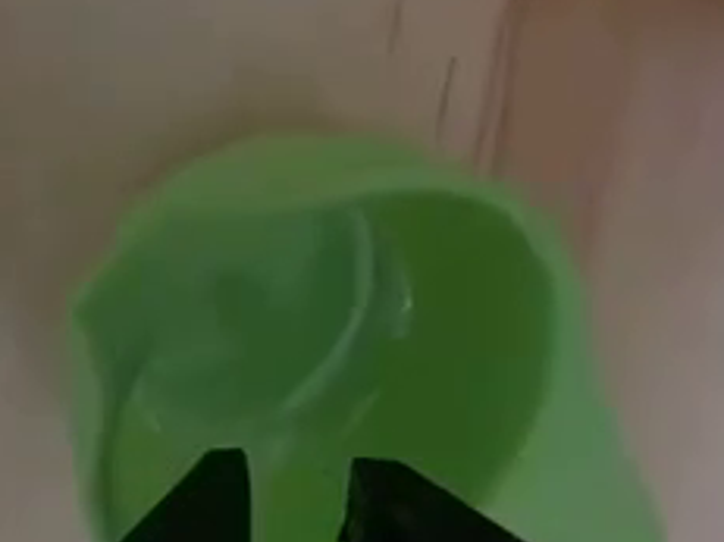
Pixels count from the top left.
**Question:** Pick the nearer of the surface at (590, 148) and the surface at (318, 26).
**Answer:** The surface at (318, 26)

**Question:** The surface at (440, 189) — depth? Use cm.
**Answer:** 12.8cm

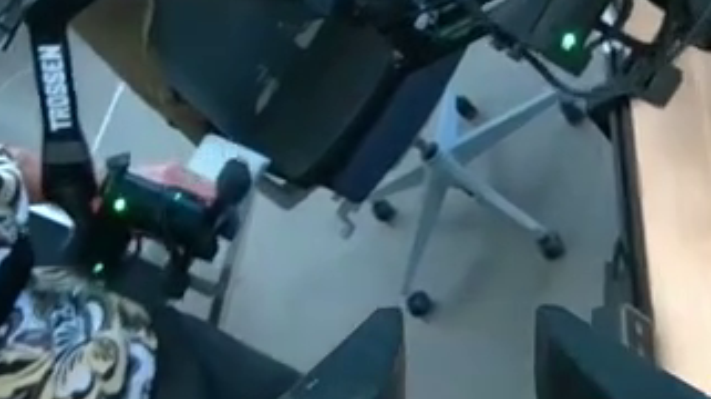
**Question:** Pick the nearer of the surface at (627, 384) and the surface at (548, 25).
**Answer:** The surface at (627, 384)

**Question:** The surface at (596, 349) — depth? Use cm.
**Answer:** 8.6cm

